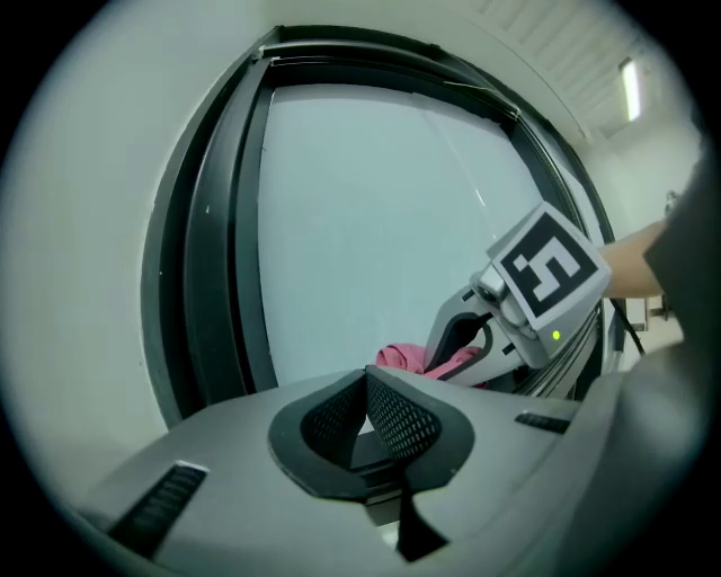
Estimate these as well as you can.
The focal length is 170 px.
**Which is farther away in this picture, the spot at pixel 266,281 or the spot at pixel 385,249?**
spot at pixel 385,249

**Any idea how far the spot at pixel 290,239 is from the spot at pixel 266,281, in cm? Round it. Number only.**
6

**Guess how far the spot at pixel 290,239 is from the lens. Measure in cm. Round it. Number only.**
20

